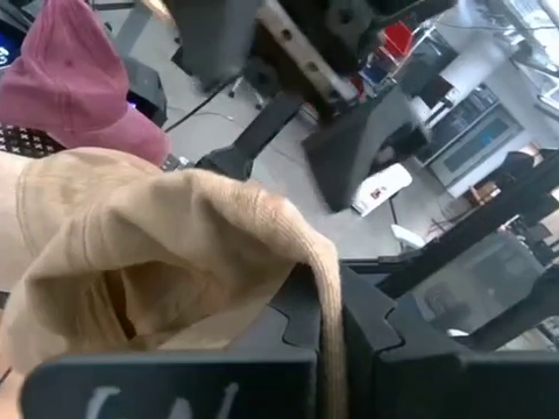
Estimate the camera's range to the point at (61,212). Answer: 0.304 m
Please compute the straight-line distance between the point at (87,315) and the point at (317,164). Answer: 0.120 m
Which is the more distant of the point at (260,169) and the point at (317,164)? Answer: The point at (260,169)
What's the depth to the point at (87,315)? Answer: 0.141 m
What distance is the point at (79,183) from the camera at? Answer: 0.325 m
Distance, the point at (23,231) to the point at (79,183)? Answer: 0.057 m
